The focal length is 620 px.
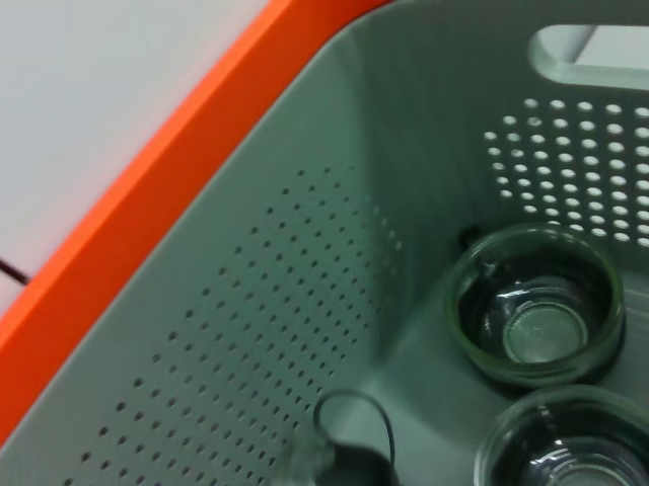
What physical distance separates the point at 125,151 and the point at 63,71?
32 millimetres

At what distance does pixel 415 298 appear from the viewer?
33.6 cm

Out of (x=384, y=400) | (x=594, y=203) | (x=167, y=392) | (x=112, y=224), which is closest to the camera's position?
(x=112, y=224)

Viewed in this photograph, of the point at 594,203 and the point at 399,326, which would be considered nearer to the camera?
the point at 594,203

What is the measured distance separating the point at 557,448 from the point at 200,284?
16.5cm

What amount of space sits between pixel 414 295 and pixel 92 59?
20.7cm

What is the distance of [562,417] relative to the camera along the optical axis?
0.26 m

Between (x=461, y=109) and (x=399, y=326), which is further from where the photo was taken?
(x=399, y=326)

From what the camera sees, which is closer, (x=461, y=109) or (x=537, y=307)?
(x=461, y=109)

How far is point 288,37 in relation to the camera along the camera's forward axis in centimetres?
22.0

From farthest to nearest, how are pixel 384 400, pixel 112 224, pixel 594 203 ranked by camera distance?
pixel 384 400 > pixel 594 203 > pixel 112 224

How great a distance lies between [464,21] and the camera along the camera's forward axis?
0.22 meters

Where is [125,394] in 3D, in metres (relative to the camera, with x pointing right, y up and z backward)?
(-0.068, -0.052, -0.221)

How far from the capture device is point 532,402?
24.9cm

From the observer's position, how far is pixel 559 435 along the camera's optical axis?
262 mm

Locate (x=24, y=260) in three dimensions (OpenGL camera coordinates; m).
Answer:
(-0.090, -0.004, -0.191)

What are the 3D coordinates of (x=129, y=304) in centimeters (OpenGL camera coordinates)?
(-6.4, -1.9, -21.0)

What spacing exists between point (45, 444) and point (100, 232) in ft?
0.24

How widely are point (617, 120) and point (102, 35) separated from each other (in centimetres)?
17.8

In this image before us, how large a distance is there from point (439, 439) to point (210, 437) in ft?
0.37

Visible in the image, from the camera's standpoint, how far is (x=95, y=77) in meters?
0.19

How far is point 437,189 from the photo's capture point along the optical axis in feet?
0.97

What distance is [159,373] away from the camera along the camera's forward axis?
0.751 ft
